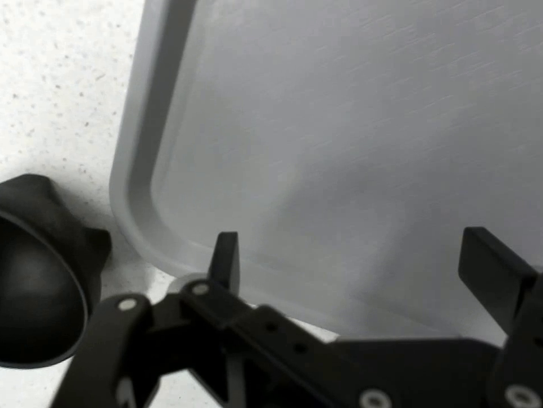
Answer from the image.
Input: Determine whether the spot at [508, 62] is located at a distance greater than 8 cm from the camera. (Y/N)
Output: Y.
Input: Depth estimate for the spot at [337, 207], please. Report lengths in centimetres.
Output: Depth: 25.3 cm.
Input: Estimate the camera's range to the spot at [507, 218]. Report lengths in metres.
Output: 0.245 m from the camera.
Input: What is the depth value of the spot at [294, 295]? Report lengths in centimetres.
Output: Depth: 28.0 cm.
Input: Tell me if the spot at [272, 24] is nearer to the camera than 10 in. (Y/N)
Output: Y.
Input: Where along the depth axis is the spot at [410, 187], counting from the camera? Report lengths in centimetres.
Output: Somewhere near 24.2 cm.
